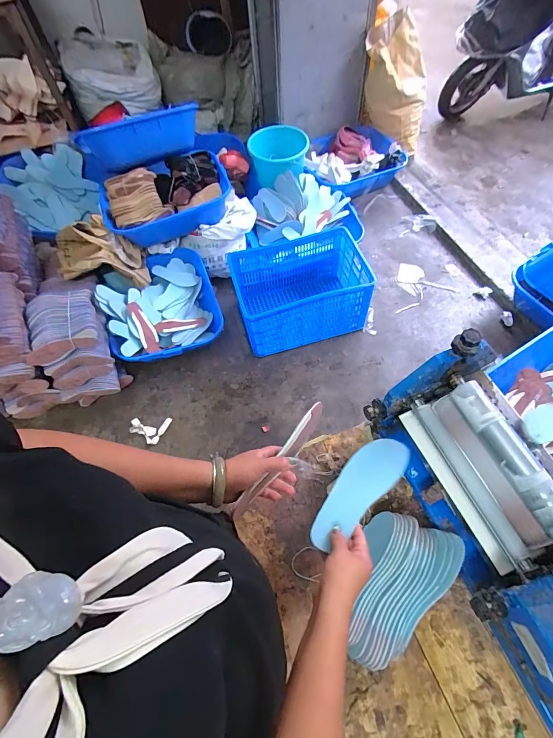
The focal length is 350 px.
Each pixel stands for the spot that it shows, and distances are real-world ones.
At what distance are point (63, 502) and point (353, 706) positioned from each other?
613 mm

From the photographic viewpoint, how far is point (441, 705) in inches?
20.25

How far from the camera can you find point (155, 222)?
5.403 feet

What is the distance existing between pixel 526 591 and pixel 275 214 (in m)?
1.96

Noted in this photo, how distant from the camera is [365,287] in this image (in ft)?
4.94

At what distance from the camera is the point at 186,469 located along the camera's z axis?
1.531 feet

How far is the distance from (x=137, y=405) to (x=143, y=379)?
0.14m

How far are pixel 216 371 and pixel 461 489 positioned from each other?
125.3cm

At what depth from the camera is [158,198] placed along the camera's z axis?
1639mm

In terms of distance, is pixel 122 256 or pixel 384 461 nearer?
pixel 384 461

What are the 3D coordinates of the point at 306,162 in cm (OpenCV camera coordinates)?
(17.4, -120.0, 207.6)

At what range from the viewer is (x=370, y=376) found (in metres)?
1.59

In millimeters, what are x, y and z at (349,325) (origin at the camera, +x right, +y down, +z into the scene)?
(354, -210, 1670)

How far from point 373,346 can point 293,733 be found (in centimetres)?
153.2

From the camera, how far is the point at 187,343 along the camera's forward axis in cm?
161.0

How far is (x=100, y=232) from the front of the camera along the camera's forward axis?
1.59 meters

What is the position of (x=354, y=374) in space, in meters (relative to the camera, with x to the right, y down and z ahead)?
(0.362, 0.029, 1.599)

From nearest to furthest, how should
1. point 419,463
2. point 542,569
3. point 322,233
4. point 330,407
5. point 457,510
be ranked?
point 542,569, point 457,510, point 419,463, point 330,407, point 322,233

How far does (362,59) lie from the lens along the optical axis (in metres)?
2.00

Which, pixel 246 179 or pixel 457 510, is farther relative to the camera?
pixel 246 179

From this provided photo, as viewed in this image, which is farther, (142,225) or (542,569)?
(142,225)

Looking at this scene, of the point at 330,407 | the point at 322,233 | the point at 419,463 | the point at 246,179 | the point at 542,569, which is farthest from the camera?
the point at 246,179

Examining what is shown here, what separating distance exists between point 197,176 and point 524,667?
79.87 inches
